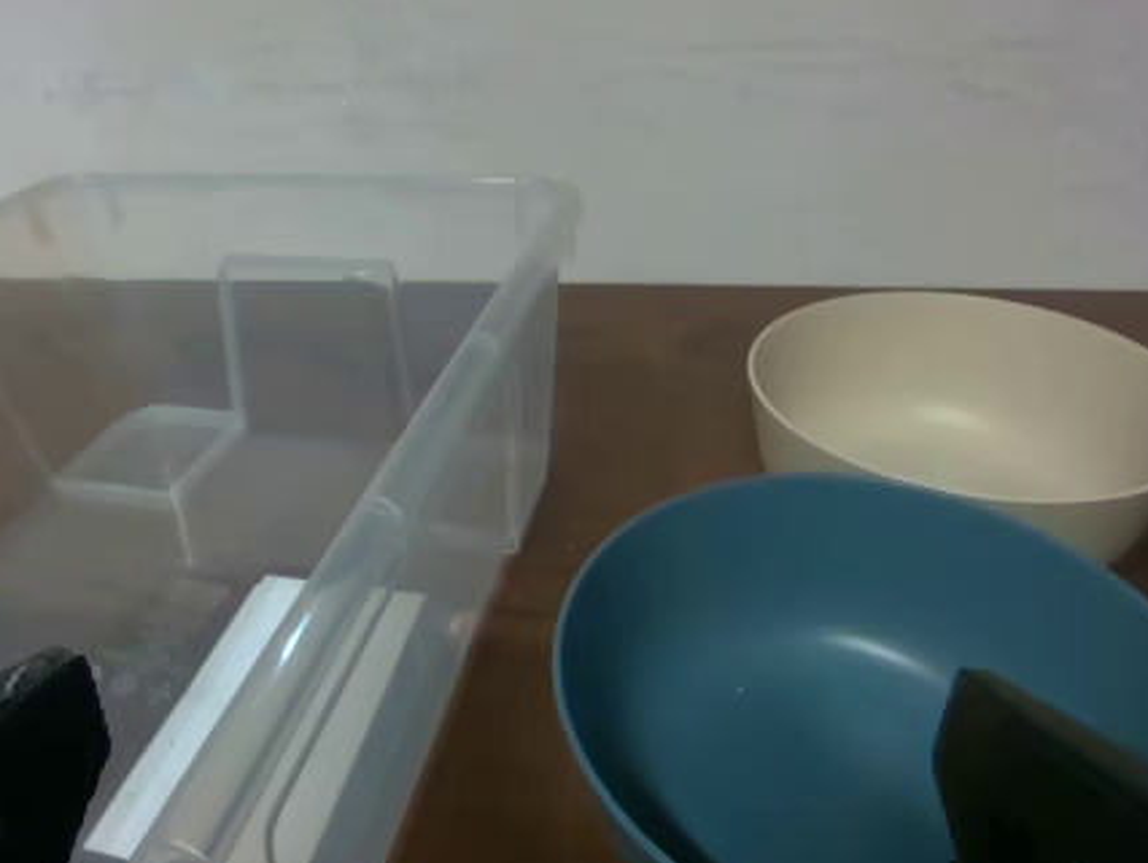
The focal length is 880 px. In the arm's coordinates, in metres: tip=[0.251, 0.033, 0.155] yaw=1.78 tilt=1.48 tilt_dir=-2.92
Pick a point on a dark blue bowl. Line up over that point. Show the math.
Dark blue bowl: pixel (869, 662)
Spot straight below the gripper: below the image
Offset right in the image ≈ 0.106 m
Offset up in the image ≈ 0.152 m
Image right, in the arm's axes = (cos(yaw), sin(yaw)) = (cos(1.78), sin(1.78)) = (-0.208, 0.978)
Image up, in the arm's axes = (-sin(yaw), cos(yaw)) = (-0.978, -0.208)
Move = offset right * image right + offset up * image up = 0.106 * (-0.208, 0.978) + 0.152 * (-0.978, -0.208) = (-0.171, 0.072) m
Target = tip + move = (0.251, 0.033) + (-0.171, 0.072) = (0.080, 0.105) m
Distance to move = sqrt((-0.171)^2 + 0.072^2) = 0.186 m
Already lined up (within 0.02 m)? 0.186 >= 0.02, so no
